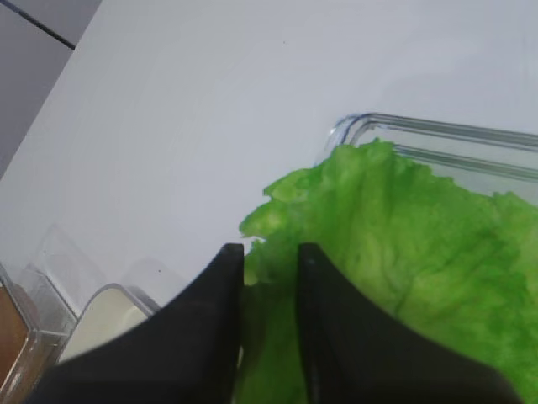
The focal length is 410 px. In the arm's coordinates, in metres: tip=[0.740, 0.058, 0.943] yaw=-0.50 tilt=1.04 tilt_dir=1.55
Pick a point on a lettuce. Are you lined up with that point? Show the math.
Lettuce: pixel (403, 253)
Spot straight below the gripper: (269, 273)
Gap right in the picture ≈ 0.025 m
Gap up in the picture ≈ 0.014 m
Picture right, in the arm's axes = (cos(yaw), sin(yaw)) = (cos(-0.50), sin(-0.50)) = (0.878, -0.479)
Picture up, in the arm's axes = (-sin(yaw), cos(yaw)) = (0.479, 0.878)
Move = gap right × picture right + gap up × picture up = 0.025 × (0.878, -0.479) + 0.014 × (0.479, 0.878) = (0.029, 0.000) m
Goal = tip + move = (0.740, 0.058) + (0.029, 0.000) = (0.769, 0.058) m
Length of the move = √(0.029² + 0.000²) = 0.029 m
Lined up (within 0.02 m)? 0.029 ≥ 0.02, so no
